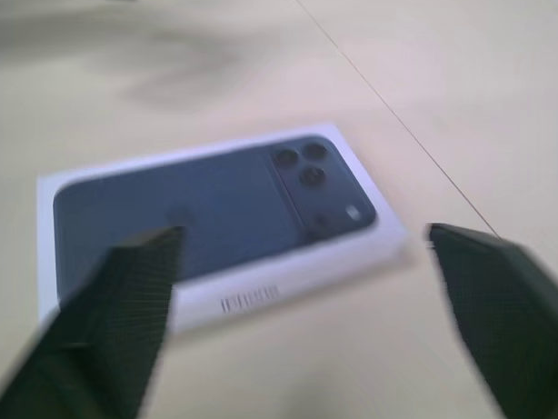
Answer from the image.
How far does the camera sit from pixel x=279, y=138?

23.4 cm

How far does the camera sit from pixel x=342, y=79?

30.1 cm

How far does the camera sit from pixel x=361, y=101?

28.4 cm

